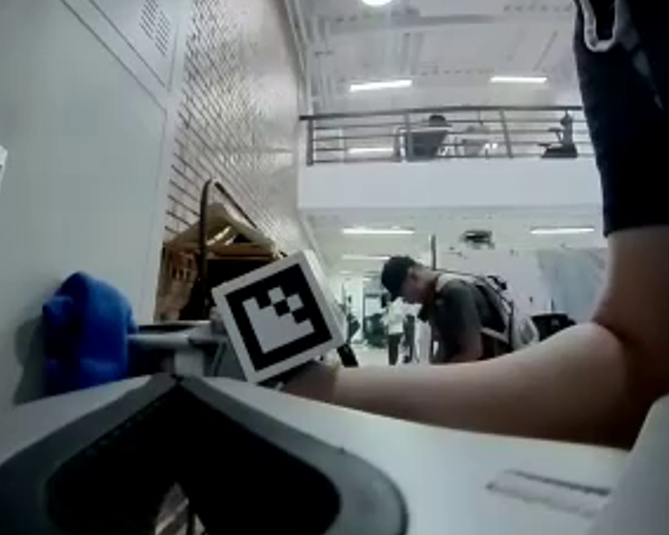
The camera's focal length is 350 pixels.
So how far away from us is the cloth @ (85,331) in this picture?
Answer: Approximately 19.6 centimetres
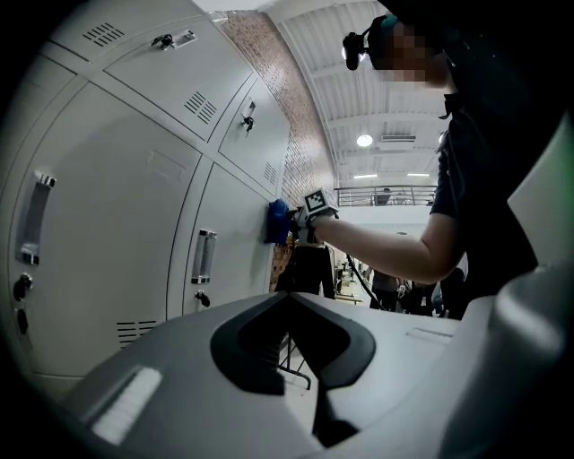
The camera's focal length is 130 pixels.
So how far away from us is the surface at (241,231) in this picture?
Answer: Approximately 33.6 centimetres
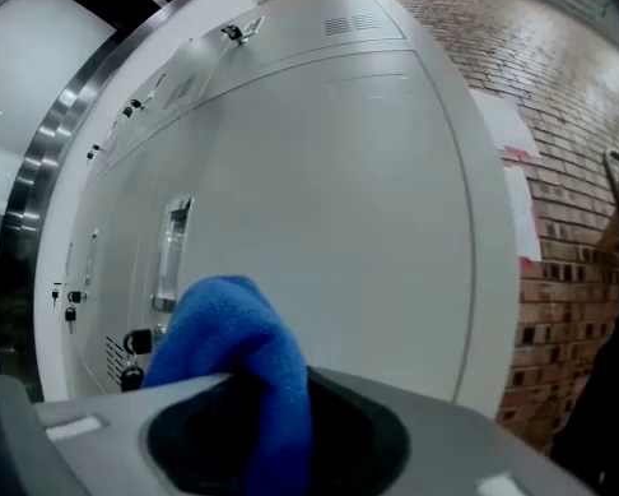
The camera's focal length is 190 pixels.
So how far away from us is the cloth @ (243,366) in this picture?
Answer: Approximately 7.4 centimetres
